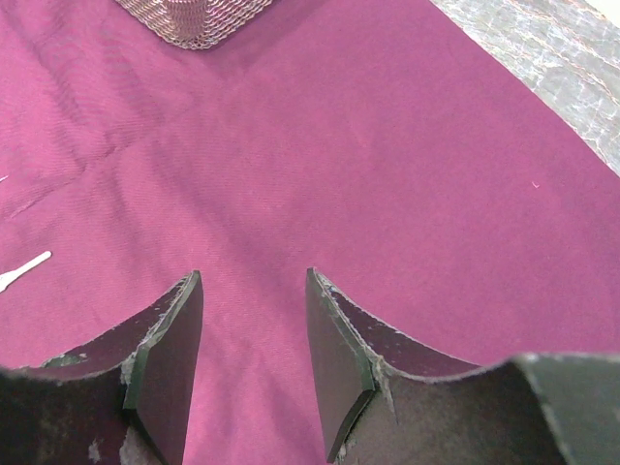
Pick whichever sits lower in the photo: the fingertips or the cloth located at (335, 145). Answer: the fingertips
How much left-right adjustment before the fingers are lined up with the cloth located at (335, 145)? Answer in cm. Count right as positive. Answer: 5.9
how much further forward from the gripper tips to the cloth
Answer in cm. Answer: 16.4
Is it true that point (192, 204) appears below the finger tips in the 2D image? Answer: no
